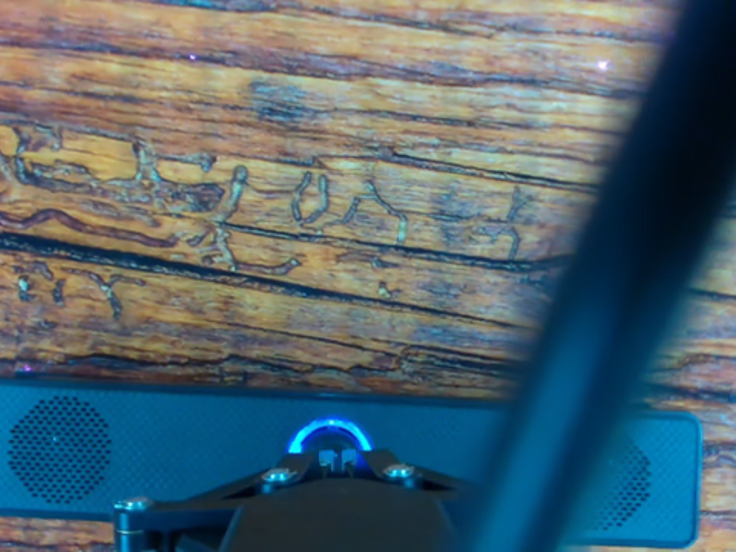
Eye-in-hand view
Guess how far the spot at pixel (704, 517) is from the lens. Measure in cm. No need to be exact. Approximately 35 cm.
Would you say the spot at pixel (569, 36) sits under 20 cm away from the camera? nope
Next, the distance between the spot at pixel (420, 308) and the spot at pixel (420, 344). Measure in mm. The distance is about 18 mm.
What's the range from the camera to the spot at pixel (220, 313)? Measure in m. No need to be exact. Roughly 0.34 m.
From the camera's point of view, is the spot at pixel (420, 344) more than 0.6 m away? nope
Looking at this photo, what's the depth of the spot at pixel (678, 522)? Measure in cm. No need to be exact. Its depth is about 30 cm.
